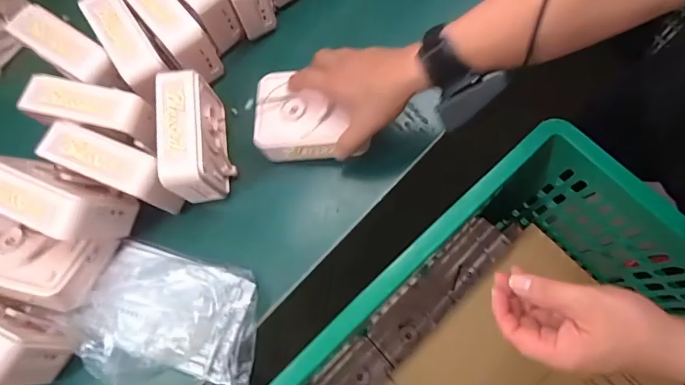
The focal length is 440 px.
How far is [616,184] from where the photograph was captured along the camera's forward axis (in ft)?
1.400

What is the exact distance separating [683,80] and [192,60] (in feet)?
1.941

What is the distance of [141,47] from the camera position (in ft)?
1.578

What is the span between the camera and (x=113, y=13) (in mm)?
493

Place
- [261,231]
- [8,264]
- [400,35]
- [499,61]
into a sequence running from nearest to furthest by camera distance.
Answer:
1. [499,61]
2. [8,264]
3. [261,231]
4. [400,35]

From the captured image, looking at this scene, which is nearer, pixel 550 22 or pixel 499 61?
pixel 550 22

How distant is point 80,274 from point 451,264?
1.526 feet

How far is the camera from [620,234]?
1.598 feet

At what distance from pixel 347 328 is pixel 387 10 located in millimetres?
474

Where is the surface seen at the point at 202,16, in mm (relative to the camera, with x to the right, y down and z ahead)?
(-159, -201, 513)

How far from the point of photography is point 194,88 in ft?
1.572

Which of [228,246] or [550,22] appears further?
[228,246]

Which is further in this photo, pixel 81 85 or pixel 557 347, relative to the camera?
pixel 81 85

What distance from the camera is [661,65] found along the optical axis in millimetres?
508

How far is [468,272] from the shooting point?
0.651 m

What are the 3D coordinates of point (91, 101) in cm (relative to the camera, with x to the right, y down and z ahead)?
(-25.7, -9.4, 47.5)

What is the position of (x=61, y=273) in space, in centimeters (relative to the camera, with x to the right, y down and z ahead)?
(-27.9, 8.1, 46.8)

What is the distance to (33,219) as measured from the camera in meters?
0.437

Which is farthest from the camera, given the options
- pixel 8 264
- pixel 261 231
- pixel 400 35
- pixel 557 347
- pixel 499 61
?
pixel 400 35

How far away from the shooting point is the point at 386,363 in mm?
636

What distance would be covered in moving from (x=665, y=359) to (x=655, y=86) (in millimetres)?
382

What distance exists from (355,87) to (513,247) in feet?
1.216

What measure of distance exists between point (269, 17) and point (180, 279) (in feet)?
1.097
